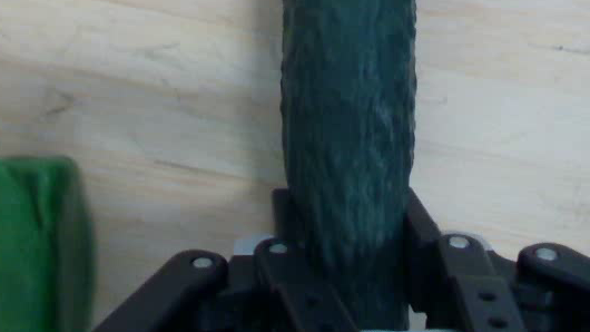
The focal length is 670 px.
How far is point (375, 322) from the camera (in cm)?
16.1
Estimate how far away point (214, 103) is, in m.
0.20
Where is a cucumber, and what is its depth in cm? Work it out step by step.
Pixel: (351, 83)
Endpoints: (281, 102), (414, 106)
Size in pixels = √((414 - 281)² + (106 - 102)²) = 133 px
Physical size ≈ 3.3 cm
Depth = focal length × physical size / size in pixels = 670 × 3.3 / 133 = 16.6 cm
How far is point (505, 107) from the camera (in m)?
0.21
